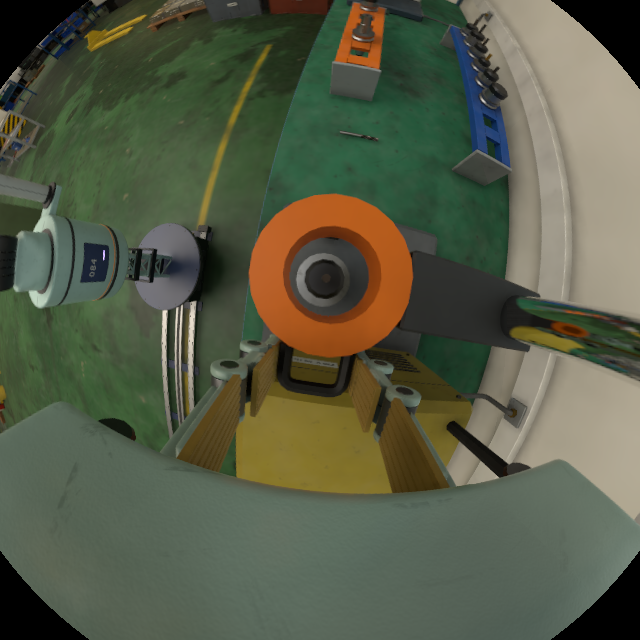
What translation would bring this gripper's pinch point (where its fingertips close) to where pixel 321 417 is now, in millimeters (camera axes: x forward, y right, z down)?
(51, 6, 69)

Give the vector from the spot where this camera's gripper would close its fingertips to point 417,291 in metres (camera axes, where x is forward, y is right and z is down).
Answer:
(-0.035, 0.075, -0.059)

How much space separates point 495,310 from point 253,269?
19.7 cm

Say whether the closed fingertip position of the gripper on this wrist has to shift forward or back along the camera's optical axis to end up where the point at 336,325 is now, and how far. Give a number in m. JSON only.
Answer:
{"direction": "back", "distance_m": 0.032}

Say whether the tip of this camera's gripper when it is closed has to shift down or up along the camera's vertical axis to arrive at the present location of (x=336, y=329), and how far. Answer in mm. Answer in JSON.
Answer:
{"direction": "up", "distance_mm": 32}

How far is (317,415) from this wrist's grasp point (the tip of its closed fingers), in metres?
0.083

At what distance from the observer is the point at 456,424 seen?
0.242 meters

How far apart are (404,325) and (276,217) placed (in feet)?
0.389

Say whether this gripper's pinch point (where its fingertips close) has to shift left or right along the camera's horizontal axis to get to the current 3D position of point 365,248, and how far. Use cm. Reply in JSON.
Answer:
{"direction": "right", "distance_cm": 3.9}

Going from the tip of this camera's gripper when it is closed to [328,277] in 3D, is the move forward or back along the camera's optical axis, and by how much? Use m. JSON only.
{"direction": "forward", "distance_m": 0.072}

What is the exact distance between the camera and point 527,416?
355 millimetres

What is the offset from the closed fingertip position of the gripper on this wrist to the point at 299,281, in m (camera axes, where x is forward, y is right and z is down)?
(0.196, -0.030, -0.103)

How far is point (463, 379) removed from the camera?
0.587 metres

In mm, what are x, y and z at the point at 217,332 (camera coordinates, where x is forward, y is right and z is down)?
(1418, -653, 80)

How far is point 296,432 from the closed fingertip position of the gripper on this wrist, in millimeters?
107

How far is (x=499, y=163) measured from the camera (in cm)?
37.0

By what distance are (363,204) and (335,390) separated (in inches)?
5.66

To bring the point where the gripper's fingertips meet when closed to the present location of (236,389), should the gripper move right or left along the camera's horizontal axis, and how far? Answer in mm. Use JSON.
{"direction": "left", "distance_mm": 36}

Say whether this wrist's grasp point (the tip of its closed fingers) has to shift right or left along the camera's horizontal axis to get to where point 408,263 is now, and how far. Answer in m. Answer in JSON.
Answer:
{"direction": "right", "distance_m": 0.067}

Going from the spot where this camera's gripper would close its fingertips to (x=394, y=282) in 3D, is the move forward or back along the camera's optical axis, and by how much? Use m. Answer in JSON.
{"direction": "back", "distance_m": 0.036}
